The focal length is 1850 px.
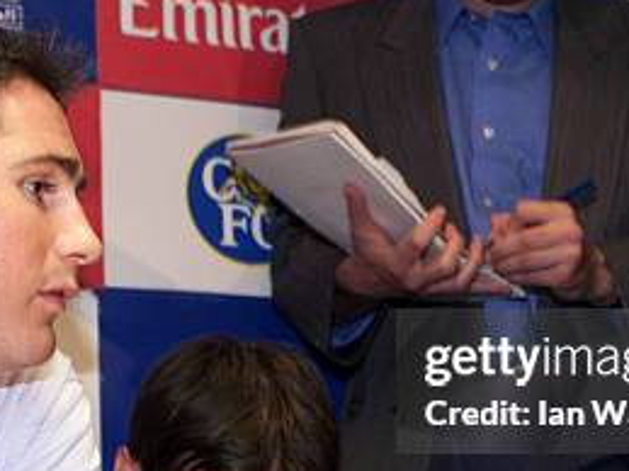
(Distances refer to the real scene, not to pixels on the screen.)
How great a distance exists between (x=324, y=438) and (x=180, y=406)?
21 cm

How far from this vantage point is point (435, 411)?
8.16ft

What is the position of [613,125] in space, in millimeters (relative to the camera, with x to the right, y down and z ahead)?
(525, -194, 3266)

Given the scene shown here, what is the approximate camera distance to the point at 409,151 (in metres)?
3.24

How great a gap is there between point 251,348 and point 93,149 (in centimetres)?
79

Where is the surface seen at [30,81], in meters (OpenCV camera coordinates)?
(-0.30, -0.16, 1.95)

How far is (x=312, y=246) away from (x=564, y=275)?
496 millimetres

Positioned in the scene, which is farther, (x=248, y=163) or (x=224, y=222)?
(x=224, y=222)

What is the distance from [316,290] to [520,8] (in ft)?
2.16

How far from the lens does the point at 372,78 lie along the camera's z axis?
331 centimetres

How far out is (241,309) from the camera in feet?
11.6

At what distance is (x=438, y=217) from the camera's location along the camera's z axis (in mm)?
2825

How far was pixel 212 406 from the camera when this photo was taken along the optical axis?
8.59 feet

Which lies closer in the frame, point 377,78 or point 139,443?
point 139,443

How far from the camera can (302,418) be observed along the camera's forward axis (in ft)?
8.69

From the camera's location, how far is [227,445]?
256 centimetres

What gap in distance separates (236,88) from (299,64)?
26 cm

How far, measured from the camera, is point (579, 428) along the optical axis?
2.29 metres

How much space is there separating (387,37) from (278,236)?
1.35 feet

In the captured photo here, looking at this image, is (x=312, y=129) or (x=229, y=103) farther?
(x=229, y=103)

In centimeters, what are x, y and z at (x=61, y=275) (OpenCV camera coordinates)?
(-26, 4, 188)
